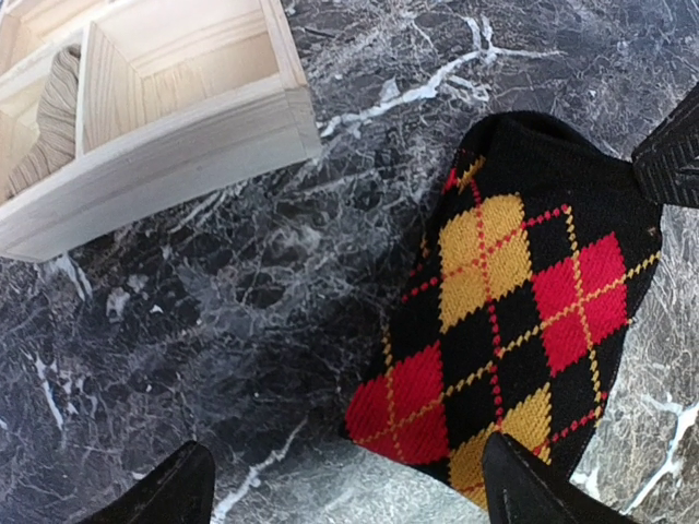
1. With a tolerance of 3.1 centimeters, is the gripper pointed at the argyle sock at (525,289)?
Nope.
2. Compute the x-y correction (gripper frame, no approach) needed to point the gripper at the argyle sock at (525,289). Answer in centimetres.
Right 5.7 centimeters; up 3.5 centimeters.
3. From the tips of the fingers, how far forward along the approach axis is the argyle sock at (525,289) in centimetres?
About 3.4 centimeters.
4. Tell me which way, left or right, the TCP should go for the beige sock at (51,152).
Left.
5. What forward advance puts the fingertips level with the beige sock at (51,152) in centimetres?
About 7.2 centimeters.
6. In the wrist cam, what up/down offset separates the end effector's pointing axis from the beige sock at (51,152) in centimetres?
Up 8.0 centimeters.
